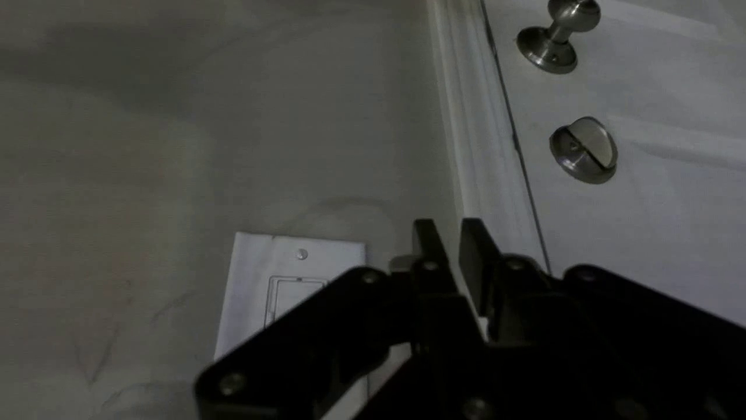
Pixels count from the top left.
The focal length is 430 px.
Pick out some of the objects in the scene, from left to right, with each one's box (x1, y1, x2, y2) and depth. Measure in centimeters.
1. white door: [0, 0, 458, 420]; 28.4 cm
2. white light switch: [215, 232, 368, 420]; 25.2 cm
3. white door: [485, 0, 746, 324]; 50.7 cm
4. silver door knob: [516, 0, 601, 74]; 44.9 cm
5. silver deadbolt lock: [550, 117, 618, 184]; 37.7 cm

